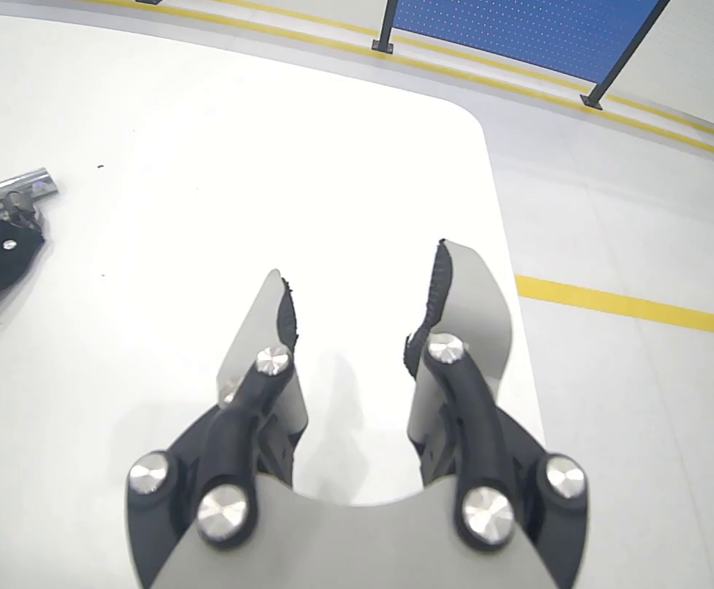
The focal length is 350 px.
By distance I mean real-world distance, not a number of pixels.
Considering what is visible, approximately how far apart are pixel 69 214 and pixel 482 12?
101.98 inches

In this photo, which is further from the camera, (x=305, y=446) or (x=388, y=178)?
(x=388, y=178)

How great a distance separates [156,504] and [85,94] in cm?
40.4

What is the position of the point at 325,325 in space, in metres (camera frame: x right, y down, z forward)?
(-0.020, 0.021, 0.237)

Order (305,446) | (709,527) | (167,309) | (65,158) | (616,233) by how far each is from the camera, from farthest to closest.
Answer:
(616,233) → (709,527) → (65,158) → (167,309) → (305,446)

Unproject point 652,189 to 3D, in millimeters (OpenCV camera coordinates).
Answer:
(1628, -572, 1822)

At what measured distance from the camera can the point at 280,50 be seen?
1.939 m

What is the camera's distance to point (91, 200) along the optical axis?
0.834 feet

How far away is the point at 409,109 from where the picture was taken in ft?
1.288

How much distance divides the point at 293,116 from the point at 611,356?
135.6 cm

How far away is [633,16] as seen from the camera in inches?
73.45

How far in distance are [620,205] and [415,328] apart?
78.41 inches

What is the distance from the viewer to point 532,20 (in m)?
1.985

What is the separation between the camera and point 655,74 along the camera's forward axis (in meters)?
2.123

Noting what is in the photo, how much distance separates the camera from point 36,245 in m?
0.223

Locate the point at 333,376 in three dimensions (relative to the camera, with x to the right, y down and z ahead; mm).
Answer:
(-14, 51, 220)

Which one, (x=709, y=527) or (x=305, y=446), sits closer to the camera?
(x=305, y=446)

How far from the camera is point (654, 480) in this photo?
1.003 meters

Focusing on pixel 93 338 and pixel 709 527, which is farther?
pixel 709 527

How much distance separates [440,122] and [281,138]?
0.186 metres

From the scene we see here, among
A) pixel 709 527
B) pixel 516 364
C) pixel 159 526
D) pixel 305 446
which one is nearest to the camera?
pixel 159 526

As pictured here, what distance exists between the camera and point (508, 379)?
0.237 metres

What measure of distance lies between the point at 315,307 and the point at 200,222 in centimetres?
11.1
